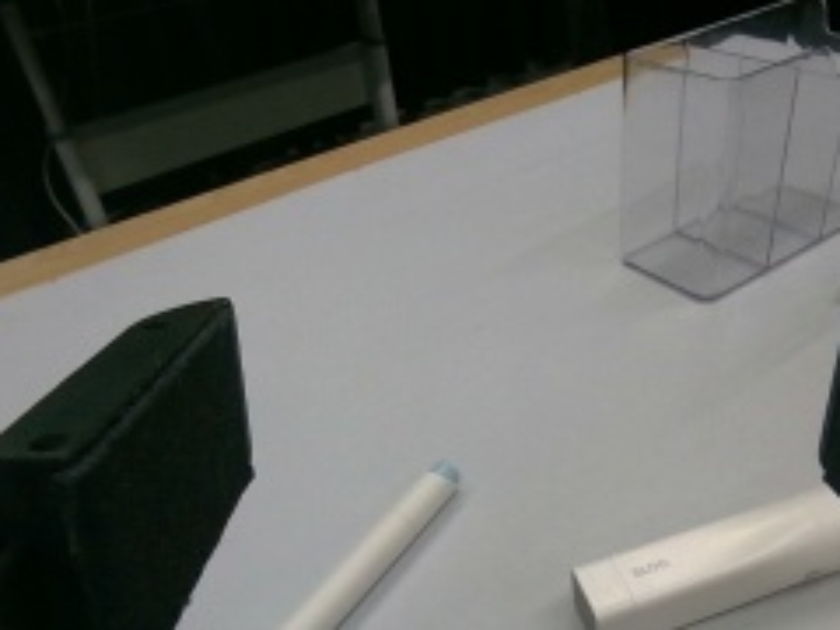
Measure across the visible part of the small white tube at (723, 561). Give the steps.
True size: about 2.3 cm
Edges: (710, 523), (737, 603)
Apparent size = sqrt((737 - 710)^2 + (603 - 523)^2) = 84 px
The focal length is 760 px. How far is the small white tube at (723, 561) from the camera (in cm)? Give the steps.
Depth = focal length * true size / apparent size = 760 * 2.3 / 84 = 20.8 cm
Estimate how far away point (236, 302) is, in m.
0.400
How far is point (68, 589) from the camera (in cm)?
7.0
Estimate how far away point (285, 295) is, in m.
0.402
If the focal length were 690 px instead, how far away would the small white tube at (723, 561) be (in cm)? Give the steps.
Depth = focal length * true size / apparent size = 690 * 2.3 / 84 = 18.9 cm
